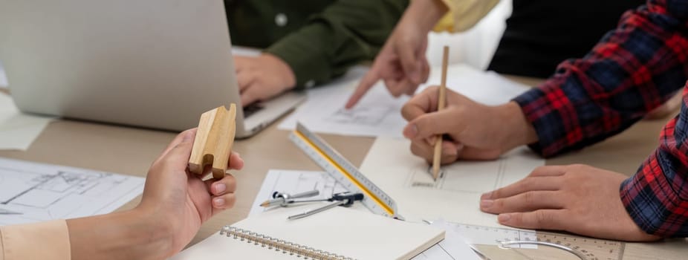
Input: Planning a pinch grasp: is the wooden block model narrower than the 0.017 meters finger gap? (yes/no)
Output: No.
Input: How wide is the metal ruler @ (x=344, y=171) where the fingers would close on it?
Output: Approx. 0.03 meters.
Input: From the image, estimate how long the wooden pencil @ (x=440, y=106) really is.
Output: Approx. 0.16 meters.
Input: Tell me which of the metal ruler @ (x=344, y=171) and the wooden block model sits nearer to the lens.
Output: The wooden block model.
